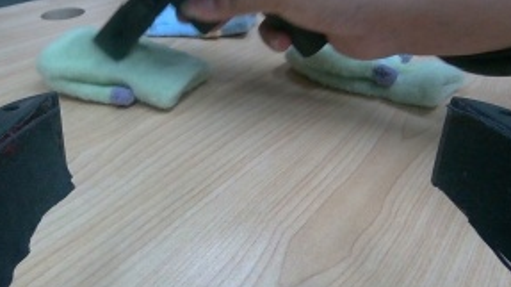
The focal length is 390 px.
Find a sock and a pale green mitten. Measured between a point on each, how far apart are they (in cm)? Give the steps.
Sock: at (401, 79), depth ≈ 26.3 cm
Pale green mitten: at (154, 75), depth ≈ 26.0 cm
Difference in the image plane ≈ 16.8 cm
Depth difference = 26.3 - 26.0 = 0.3 cm
Straight-line distance = sqrt(difference in the image plane^2 + depth difference^2) = sqrt(16.8^2 + 0.3^2) = 16.8 cm
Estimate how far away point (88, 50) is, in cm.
27.0
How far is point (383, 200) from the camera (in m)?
0.185
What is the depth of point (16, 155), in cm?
7.5
